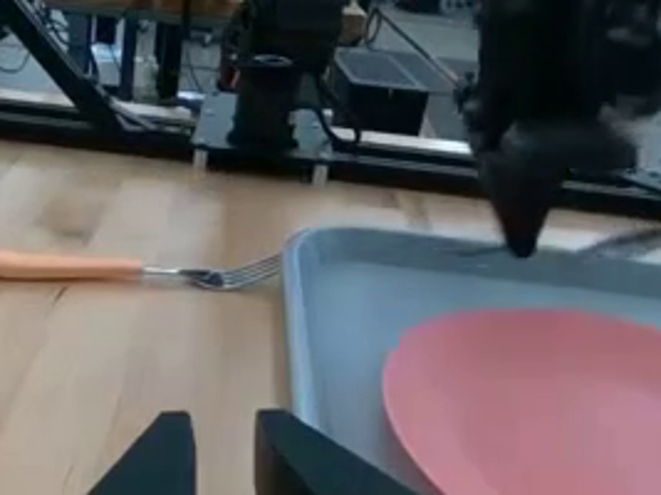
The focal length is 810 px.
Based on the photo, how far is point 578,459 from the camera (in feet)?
1.275

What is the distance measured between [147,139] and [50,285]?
288 millimetres

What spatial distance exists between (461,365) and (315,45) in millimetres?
371

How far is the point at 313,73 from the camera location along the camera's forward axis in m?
0.731

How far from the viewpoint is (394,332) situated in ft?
1.588

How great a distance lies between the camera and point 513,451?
1.243 feet

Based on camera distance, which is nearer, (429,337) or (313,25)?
(429,337)

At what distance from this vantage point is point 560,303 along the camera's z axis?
1.891 feet

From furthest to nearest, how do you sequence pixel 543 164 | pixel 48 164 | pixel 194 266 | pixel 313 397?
pixel 48 164, pixel 194 266, pixel 543 164, pixel 313 397

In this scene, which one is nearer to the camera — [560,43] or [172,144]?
[560,43]

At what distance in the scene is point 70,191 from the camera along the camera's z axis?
60.6 centimetres

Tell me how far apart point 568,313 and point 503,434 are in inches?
5.36

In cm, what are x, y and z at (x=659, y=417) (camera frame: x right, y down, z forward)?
(16.2, 8.6, 43.9)

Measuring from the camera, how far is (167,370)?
397mm

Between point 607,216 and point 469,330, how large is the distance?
366 mm

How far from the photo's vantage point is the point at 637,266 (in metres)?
0.610

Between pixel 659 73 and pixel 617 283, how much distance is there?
222 millimetres

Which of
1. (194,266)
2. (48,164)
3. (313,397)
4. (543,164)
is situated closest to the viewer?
(313,397)

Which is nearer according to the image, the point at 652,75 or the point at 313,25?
the point at 652,75

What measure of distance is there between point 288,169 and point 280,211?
3.94 inches

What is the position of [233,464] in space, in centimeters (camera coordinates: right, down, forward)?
(-4.1, 9.2, 33.7)

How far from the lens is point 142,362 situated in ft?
1.304

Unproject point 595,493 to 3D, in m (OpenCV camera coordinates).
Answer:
(0.111, 0.106, 0.367)
